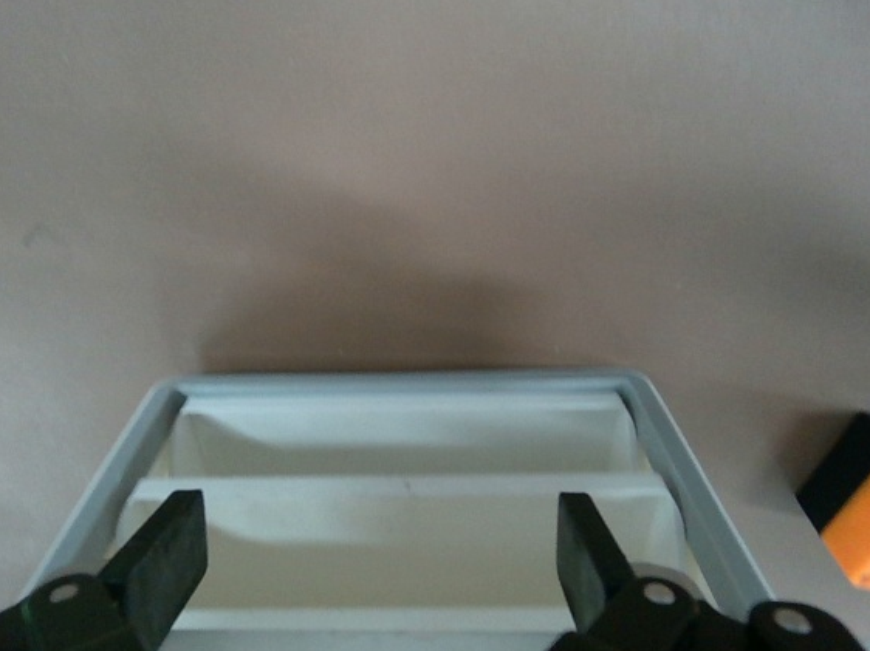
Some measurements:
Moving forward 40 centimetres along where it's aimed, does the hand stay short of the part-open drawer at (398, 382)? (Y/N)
N.
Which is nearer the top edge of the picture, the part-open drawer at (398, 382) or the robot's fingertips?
The part-open drawer at (398, 382).
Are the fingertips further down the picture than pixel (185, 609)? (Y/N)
N.
